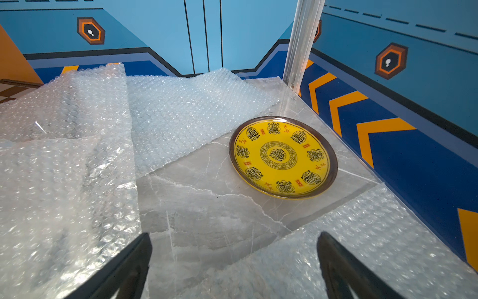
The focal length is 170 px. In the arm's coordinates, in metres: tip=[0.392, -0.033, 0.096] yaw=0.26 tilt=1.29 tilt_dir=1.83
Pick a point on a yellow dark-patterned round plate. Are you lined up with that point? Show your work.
Yellow dark-patterned round plate: at (283, 157)
Spot straight below the gripper: (234, 279)
Gap right in the image ≈ 0.074 m
Gap up in the image ≈ 0.142 m
Image right, in the arm's axes = (cos(yaw), sin(yaw)) = (cos(0.26), sin(0.26)) = (0.966, 0.257)
Image up, in the arm's axes = (-sin(yaw), cos(yaw)) = (-0.257, 0.966)
Move = gap right · image right + gap up · image up = 0.074 · (0.966, 0.257) + 0.142 · (-0.257, 0.966) = (0.035, 0.156) m
Goal = tip + move = (0.392, -0.033) + (0.035, 0.156) = (0.427, 0.123) m
Length of the move = √(0.035² + 0.156²) = 0.160 m
Lined up (within 0.02 m)? 0.160 ≥ 0.02, so no
